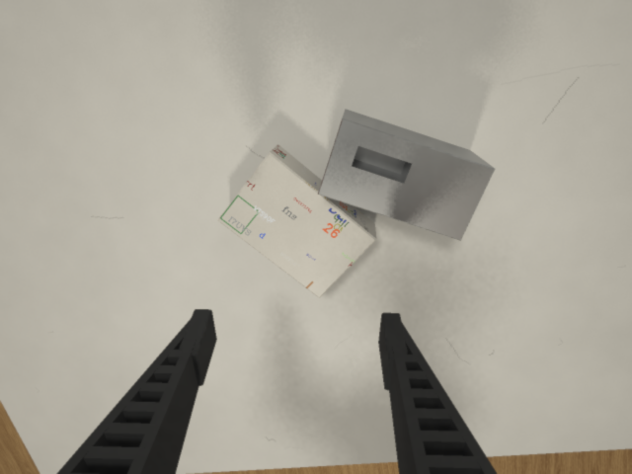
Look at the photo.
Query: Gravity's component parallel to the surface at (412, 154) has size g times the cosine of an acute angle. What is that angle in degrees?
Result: 90
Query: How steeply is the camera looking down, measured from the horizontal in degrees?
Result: 68
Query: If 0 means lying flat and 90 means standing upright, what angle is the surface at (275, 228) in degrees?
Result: 0
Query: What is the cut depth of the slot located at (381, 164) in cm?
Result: 1.7
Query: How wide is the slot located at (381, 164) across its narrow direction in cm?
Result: 0.9
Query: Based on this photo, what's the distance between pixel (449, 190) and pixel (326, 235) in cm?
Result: 6.4
